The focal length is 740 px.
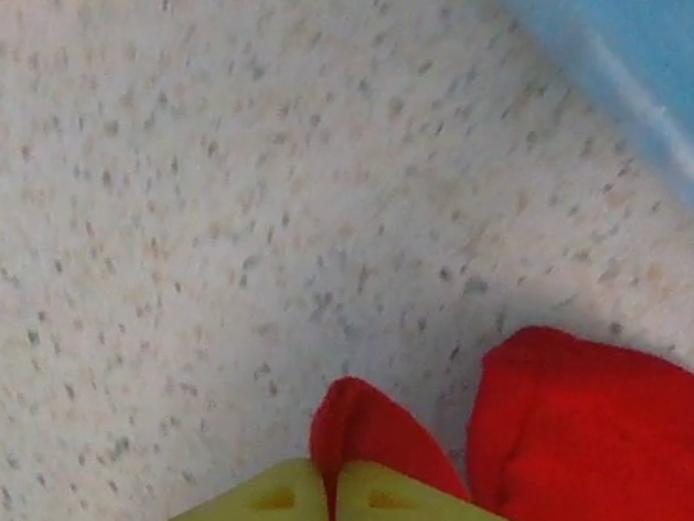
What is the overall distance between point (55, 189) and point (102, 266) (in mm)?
25

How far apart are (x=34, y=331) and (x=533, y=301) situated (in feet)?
0.43

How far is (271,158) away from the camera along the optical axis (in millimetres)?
181

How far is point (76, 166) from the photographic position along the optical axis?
0.19 meters

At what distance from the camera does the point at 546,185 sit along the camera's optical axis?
167 mm

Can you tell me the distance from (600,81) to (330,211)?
68mm

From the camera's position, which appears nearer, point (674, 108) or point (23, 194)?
point (674, 108)

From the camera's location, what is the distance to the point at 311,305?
0.590ft

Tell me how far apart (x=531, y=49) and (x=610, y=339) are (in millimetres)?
67

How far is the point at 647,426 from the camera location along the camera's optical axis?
0.525ft

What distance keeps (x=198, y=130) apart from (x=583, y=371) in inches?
4.26

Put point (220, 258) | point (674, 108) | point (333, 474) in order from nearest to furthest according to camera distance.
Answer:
point (333, 474) < point (674, 108) < point (220, 258)

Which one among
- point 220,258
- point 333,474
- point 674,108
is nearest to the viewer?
point 333,474

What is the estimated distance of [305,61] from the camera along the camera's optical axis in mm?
178

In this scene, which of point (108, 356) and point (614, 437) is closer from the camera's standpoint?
point (614, 437)

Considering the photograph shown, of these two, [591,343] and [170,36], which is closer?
[591,343]

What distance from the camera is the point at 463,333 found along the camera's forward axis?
6.78 inches

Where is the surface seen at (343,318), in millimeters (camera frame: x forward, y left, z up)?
(178, 1, -14)

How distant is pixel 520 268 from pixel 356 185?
0.04 meters

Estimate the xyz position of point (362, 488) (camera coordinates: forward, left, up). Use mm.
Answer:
(83, -2, -25)

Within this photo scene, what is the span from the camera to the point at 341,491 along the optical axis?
0.08 m

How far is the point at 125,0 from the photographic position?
0.19 m

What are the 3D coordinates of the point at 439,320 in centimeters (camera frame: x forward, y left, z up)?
(17.3, -2.1, -1.4)
